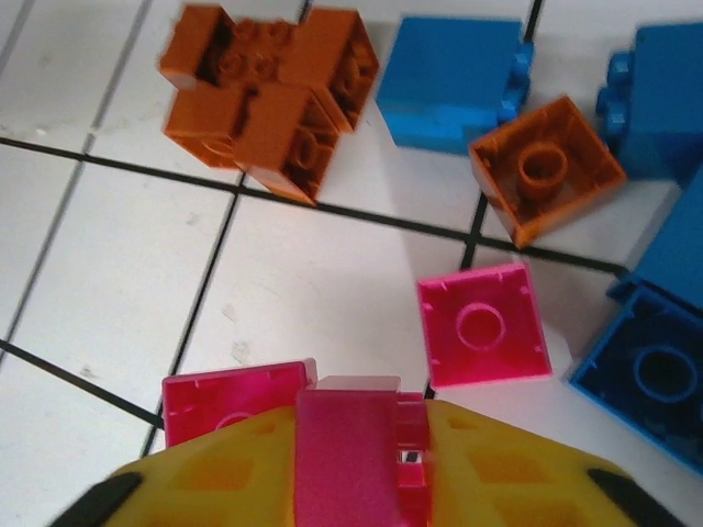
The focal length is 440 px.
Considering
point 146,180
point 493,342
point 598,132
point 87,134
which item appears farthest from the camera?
point 87,134

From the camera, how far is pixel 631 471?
12.0 centimetres

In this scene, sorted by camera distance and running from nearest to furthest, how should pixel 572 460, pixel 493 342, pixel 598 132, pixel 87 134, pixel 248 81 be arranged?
pixel 572 460 < pixel 493 342 < pixel 598 132 < pixel 248 81 < pixel 87 134

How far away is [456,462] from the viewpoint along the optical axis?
6.5 centimetres

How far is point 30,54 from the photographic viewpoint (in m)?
0.26

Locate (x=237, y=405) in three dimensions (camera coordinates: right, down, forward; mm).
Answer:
(-29, 35, 110)

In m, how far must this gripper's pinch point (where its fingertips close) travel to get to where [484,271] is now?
0.06

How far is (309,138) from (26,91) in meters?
0.20

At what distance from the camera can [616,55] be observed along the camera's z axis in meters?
0.12

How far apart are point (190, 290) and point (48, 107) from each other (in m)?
0.15

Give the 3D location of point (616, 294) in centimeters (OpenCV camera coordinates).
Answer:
(7.8, 0.8, 12.6)

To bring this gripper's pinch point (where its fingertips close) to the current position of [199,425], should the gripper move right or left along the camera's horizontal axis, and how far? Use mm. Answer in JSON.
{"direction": "left", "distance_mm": 40}

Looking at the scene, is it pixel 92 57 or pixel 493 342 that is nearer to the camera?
pixel 493 342

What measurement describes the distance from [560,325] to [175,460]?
0.12 meters

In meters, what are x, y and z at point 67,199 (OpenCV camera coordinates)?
(-0.144, -0.035, 0.218)

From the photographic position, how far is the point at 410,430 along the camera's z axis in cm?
8.1

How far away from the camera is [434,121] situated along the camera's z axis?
139 mm

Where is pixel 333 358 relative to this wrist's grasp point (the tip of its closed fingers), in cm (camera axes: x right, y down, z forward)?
(-0.8, -0.2, 6.2)

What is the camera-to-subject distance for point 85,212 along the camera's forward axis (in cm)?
21.2

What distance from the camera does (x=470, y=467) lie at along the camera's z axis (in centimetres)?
6.5

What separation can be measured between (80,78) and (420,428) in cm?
26.2

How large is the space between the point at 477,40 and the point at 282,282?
4.17 inches

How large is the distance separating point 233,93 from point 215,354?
0.10 metres

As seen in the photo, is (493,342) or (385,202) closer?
(493,342)

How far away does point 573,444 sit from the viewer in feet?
0.41

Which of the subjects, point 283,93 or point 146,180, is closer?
point 283,93

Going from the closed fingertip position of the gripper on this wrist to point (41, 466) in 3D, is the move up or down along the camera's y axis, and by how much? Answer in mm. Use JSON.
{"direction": "down", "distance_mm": 51}
